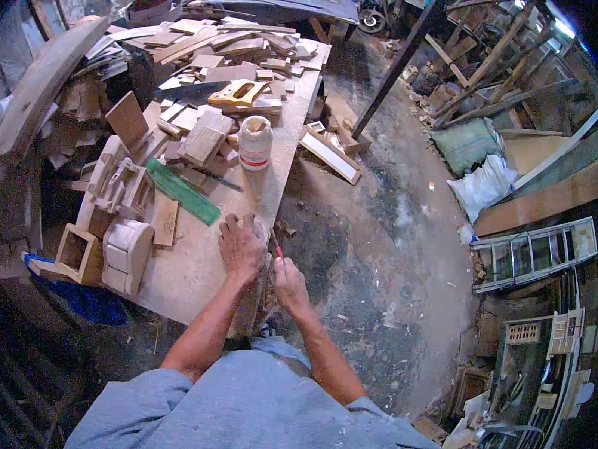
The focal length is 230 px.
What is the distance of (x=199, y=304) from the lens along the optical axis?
444mm

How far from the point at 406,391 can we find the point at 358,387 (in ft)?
4.943

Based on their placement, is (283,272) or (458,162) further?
(458,162)

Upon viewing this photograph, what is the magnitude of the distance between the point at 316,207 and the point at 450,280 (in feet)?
4.151

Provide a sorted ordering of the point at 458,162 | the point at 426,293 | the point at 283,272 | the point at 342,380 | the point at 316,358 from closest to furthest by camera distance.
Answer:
the point at 342,380 < the point at 316,358 < the point at 283,272 < the point at 426,293 < the point at 458,162

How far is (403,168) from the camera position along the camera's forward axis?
185.2 centimetres

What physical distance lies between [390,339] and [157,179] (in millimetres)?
1600

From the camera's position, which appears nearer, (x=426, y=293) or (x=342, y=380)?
(x=342, y=380)

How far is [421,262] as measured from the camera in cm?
158.7

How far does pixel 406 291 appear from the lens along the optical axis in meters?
1.486

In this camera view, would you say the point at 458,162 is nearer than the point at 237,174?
No

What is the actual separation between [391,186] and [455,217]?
2.449 ft

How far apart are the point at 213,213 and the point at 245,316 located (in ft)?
0.795

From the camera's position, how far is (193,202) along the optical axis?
1.631ft

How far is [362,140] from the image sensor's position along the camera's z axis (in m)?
1.734

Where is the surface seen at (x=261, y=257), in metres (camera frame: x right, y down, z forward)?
(-0.075, 0.067, 0.454)

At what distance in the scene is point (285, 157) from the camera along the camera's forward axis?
58.7cm

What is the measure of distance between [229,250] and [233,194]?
147 mm

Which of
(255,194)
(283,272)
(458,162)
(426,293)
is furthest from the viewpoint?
(458,162)

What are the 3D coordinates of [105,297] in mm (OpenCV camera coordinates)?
(-434, 163, 361)

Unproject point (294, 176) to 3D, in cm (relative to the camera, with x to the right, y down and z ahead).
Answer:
(-3.1, -32.9, 156.1)

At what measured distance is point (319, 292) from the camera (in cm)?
139.5

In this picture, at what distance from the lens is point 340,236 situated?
5.071 feet
